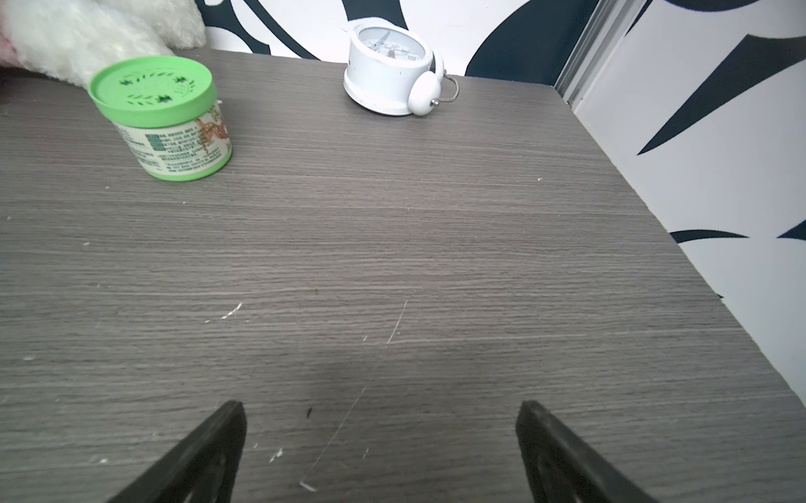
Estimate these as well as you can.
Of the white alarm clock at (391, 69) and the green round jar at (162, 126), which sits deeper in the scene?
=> The white alarm clock.
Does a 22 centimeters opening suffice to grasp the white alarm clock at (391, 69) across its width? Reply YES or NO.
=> YES.
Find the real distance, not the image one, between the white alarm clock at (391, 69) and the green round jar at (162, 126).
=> 18.2 centimeters.
